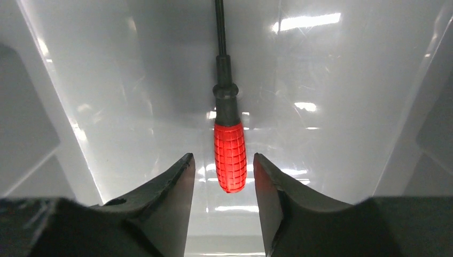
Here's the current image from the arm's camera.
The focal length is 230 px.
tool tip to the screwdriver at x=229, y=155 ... 0.4 inches.
